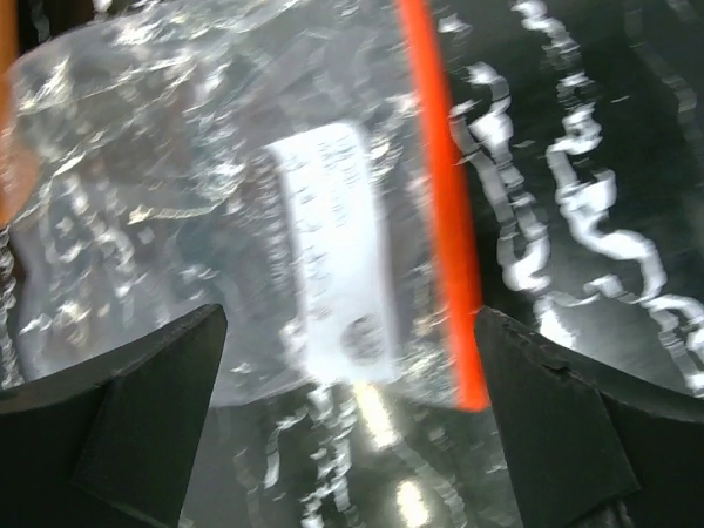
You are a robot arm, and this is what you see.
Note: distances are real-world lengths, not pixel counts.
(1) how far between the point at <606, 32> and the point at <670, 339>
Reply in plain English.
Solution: In the real scene, the point at <606, 32> and the point at <670, 339> are separated by 15.5 centimeters, point to point.
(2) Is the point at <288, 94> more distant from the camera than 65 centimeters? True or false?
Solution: false
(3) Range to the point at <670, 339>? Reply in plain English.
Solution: The estimated depth of the point at <670, 339> from the camera is 21.4 centimeters.
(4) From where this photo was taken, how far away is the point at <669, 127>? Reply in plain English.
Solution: The estimated depth of the point at <669, 127> from the camera is 21.7 centimeters.
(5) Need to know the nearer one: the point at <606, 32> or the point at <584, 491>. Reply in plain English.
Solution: Of the point at <606, 32> and the point at <584, 491>, the one in front from the camera's view is the point at <584, 491>.
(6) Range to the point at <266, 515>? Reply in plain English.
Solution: The depth of the point at <266, 515> is 26.8 centimeters.
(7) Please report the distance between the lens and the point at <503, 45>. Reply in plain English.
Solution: From the viewpoint of this photo, the point at <503, 45> is 23.9 centimeters away.
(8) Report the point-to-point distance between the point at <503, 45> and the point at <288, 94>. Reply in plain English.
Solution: Going straight from the point at <503, 45> to the point at <288, 94> covers 12.4 centimeters.
